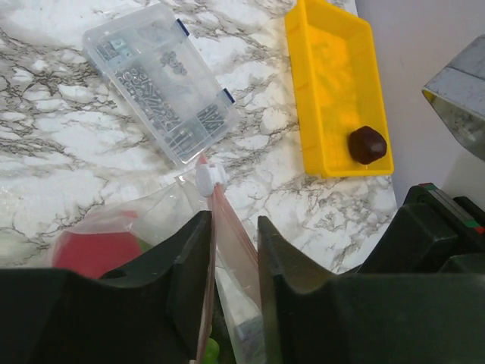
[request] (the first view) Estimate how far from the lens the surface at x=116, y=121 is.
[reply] 0.398 metres, roughly.
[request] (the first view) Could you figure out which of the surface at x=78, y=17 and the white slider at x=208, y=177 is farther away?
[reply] I think the surface at x=78, y=17.
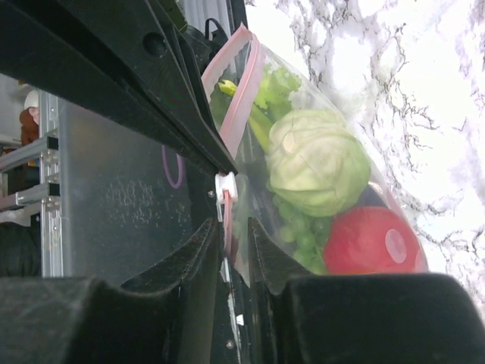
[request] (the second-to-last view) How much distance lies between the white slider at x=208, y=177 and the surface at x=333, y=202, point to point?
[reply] Looks like 0.537 metres.
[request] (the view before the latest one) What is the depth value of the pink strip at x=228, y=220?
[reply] Estimated at 0.145 metres.
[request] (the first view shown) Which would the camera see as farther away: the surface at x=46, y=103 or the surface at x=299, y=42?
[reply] The surface at x=299, y=42 is the more distant one.
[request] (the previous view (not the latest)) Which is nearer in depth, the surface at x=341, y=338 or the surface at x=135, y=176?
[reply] The surface at x=341, y=338 sits closer.
